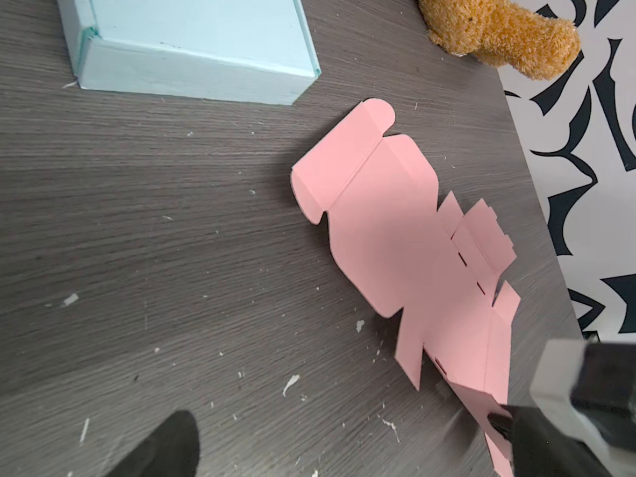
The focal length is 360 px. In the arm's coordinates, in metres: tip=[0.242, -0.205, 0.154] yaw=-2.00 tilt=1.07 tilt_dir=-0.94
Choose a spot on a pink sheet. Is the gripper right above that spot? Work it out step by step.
Pink sheet: at (385, 230)
Where the gripper would land: (169, 414)
Error right in the picture: about 0.164 m
Error up in the picture: about 0.139 m
Picture right, in the arm's axes = (cos(yaw), sin(yaw)) = (cos(-2.00), sin(-2.00)) = (-0.416, -0.909)
Picture up, in the arm's axes = (-sin(yaw), cos(yaw)) = (0.909, -0.416)
Move = error right * picture right + error up * picture up = 0.164 * (-0.416, -0.909) + 0.139 * (0.909, -0.416) = (0.058, -0.207) m
Goal = tip + move = (0.242, -0.205) + (0.058, -0.207) = (0.300, -0.412) m
Distance to move = sqrt(0.058^2 + (-0.207)^2) = 0.215 m
Lined up (within 0.02 m)? 0.215 >= 0.02, so no
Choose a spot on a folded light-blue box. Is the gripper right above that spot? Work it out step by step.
Folded light-blue box: at (180, 2)
Where the gripper would land: (169, 414)
Error right in the picture: about -0.046 m (measured in the arm's xy plane; from this camera angle, the point appears right of the landing spot)
Error up in the picture: about 0.207 m
Picture right, in the arm's axes = (cos(yaw), sin(yaw)) = (cos(-2.00), sin(-2.00)) = (-0.416, -0.909)
Picture up, in the arm's axes = (-sin(yaw), cos(yaw)) = (0.909, -0.416)
Move = error right * picture right + error up * picture up = -0.046 * (-0.416, -0.909) + 0.207 * (0.909, -0.416) = (0.207, -0.044) m
Goal = tip + move = (0.242, -0.205) + (0.207, -0.044) = (0.449, -0.249) m
Distance to move = sqrt(0.207^2 + (-0.044)^2) = 0.212 m
Lined up (within 0.02 m)? 0.212 >= 0.02, so no
